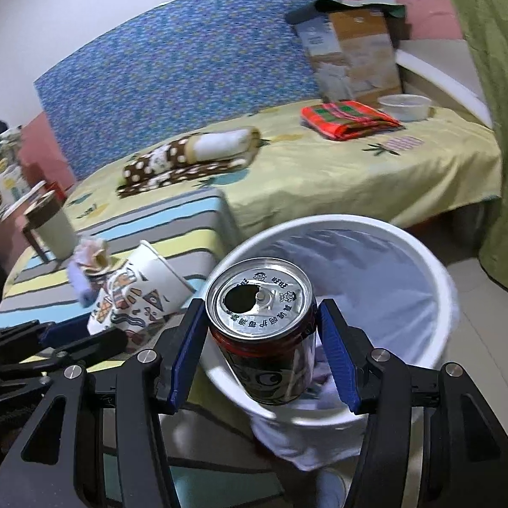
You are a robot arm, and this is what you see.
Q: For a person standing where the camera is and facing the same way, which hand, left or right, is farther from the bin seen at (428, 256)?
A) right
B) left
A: B
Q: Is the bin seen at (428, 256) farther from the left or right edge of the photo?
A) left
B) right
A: A
